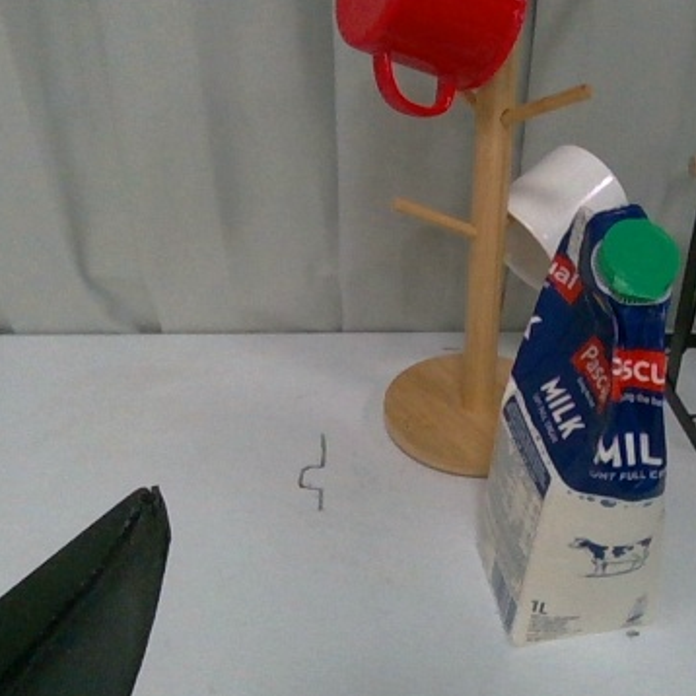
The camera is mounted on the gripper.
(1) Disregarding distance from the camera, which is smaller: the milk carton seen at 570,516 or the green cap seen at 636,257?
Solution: green cap
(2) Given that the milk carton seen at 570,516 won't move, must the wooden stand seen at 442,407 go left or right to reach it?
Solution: right
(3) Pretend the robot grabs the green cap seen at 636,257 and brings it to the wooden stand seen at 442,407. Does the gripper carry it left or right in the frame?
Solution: left
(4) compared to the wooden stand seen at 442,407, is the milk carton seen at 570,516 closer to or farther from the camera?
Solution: closer
